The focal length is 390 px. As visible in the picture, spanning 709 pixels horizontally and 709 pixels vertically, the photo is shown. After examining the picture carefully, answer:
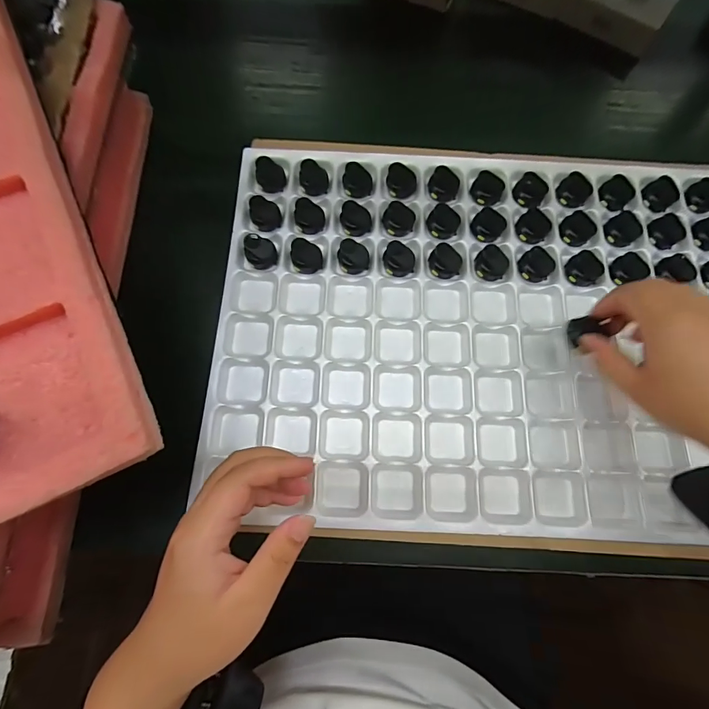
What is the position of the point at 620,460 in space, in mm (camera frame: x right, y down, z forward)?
(229, 91, 338)

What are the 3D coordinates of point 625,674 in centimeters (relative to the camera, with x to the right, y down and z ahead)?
(36.7, 43.5, 53.3)

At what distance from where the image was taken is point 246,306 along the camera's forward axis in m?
0.371

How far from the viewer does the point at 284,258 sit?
375 millimetres

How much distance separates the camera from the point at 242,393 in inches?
13.89

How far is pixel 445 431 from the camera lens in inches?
13.41

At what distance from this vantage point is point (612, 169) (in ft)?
1.315

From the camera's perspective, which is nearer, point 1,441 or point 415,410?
point 1,441

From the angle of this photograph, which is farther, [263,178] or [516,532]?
[263,178]

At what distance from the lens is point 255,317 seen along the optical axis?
1.175 feet

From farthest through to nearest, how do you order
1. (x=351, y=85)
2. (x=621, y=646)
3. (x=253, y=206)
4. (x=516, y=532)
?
1. (x=351, y=85)
2. (x=621, y=646)
3. (x=253, y=206)
4. (x=516, y=532)

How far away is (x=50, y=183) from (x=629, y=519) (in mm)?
480

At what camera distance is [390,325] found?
1.198 ft

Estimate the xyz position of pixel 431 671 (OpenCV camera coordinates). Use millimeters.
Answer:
(61, 252, 312)

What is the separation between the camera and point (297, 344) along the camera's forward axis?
1.209 ft

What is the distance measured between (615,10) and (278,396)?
0.603m

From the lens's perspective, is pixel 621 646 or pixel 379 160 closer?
pixel 379 160

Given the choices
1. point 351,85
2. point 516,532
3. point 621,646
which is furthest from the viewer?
point 351,85

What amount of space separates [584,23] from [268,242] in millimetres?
500

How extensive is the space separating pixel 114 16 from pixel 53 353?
0.310 m

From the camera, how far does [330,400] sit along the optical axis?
1.139 ft

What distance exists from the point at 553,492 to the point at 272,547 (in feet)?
0.797

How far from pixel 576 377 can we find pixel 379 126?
2.270 feet
